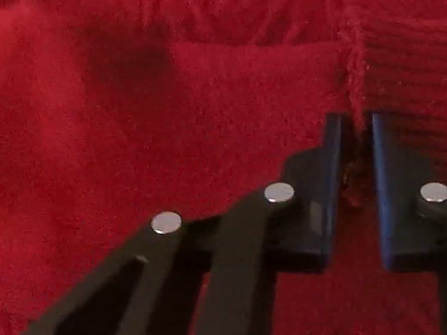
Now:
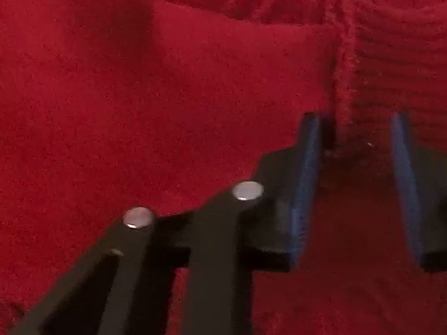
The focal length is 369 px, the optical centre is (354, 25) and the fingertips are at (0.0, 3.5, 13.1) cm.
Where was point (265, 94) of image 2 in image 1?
[279, 115]
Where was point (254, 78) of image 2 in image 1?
[268, 101]
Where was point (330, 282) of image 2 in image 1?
[372, 308]
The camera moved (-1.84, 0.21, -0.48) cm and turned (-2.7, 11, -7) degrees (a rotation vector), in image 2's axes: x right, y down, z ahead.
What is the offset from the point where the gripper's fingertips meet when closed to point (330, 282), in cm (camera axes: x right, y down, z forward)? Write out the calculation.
Same point in image 1: (372, 308)
Lens distortion: significant, but it mostly cancels in the depth
Without the rotation = (372, 308) rotated by (2.7, -11, 7) degrees = (268, 282)
Disparity in x = 268 − 330 = -62 px
Pixels from centre = 268 − 354 = -86 px
Depth = (focal length × move right − pixels from centre × move ahead) ÷ disparity = (369 × (-1.84) − (-86) × (-0.48)) ÷ (-62) = (-678.96 − 41.28) ÷ (-62) = -720.24 ÷ (-62) = 11.6 cm
Right of the camera ≈ -0.9 cm
Down from the camera ≈ 9.9 cm
From the fingertips = (right, down, depth) − fingertips = (-0.9, 9.9, 11.6) − (0.0, 3.5, 13.1) = (-0.9, 6.4, -1.5) cm
Between the fingers? no
